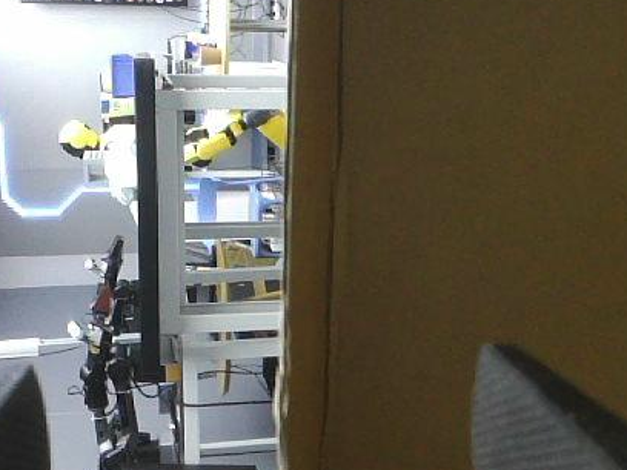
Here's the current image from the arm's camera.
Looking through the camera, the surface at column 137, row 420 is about 2.25 meters away.
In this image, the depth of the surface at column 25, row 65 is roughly 5.38 meters.
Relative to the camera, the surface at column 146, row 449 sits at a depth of 2.29 meters.
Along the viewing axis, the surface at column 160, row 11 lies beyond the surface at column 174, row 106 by 3.73 meters.
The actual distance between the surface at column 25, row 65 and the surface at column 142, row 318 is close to 4.14 meters.
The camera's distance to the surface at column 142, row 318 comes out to 1.88 meters.
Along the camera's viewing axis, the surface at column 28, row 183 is 5.69 meters out.
